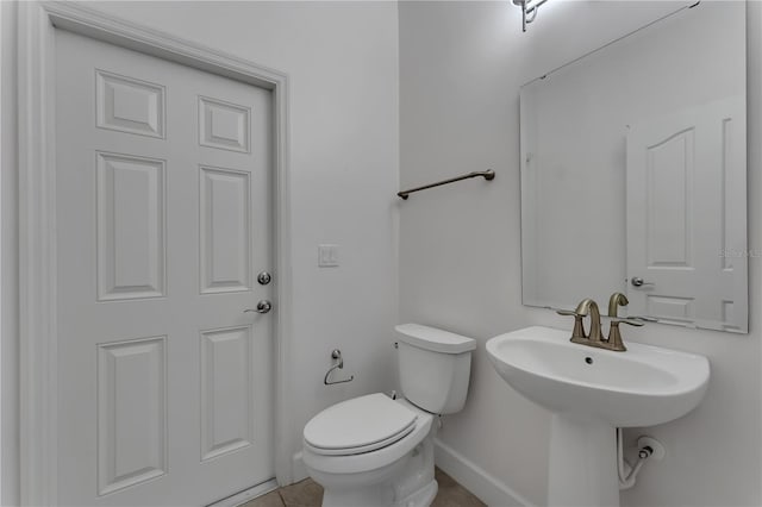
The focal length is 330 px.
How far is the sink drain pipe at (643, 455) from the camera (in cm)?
92.9
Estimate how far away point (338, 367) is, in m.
1.628
